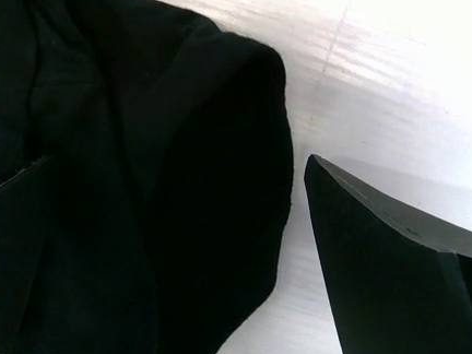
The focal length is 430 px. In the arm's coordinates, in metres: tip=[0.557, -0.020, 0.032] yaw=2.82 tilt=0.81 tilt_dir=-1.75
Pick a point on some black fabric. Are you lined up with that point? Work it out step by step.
Black fabric: pixel (3, 59)
Where the gripper would land if it went straight down: (181, 167)
Error right in the picture ≈ -0.046 m
Error up in the picture ≈ 0.036 m
Picture right, in the arm's axes = (cos(yaw), sin(yaw)) = (cos(2.82), sin(2.82)) = (-0.949, 0.316)
Picture up, in the arm's axes = (-sin(yaw), cos(yaw)) = (-0.316, -0.949)
Move = error right · picture right + error up · picture up = -0.046 · (-0.949, 0.316) + 0.036 · (-0.316, -0.949) = (0.032, -0.049) m
Target = tip + move = (0.557, -0.020) + (0.032, -0.049) = (0.589, -0.069) m
Distance to move = √(0.032² + (-0.049)²) = 0.059 m
Lined up (within 0.02 m)? 0.059 ≥ 0.02, so no
